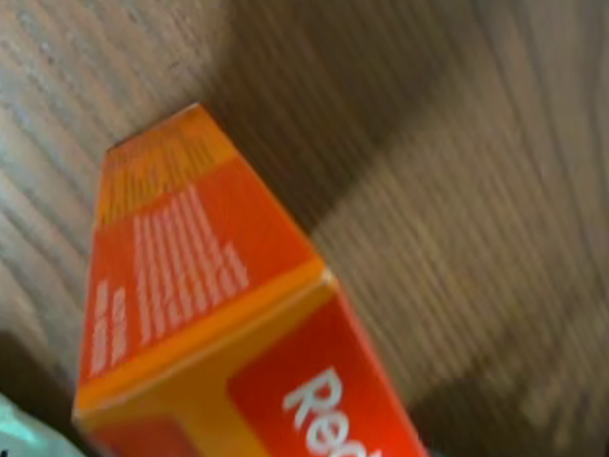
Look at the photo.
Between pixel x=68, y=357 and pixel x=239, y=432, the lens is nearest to pixel x=239, y=432.
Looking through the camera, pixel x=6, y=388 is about 0.22 m away.
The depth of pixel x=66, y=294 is 0.22 m.
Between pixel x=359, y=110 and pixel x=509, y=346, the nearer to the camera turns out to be pixel x=359, y=110.
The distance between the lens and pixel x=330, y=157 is 0.23 m.
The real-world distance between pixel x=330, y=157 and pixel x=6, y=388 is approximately 0.14 m.
